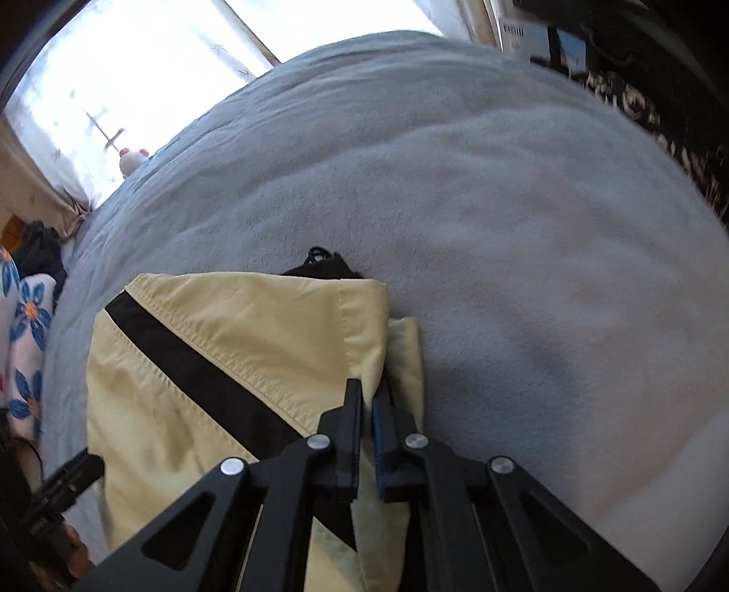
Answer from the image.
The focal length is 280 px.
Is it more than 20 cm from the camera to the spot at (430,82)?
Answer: yes
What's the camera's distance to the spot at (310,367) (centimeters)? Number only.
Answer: 12.8
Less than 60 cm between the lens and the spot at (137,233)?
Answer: yes
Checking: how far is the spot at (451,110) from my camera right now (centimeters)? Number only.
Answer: 22.9
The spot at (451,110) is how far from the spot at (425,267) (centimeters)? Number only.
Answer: 20.6
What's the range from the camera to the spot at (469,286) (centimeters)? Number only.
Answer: 15.0
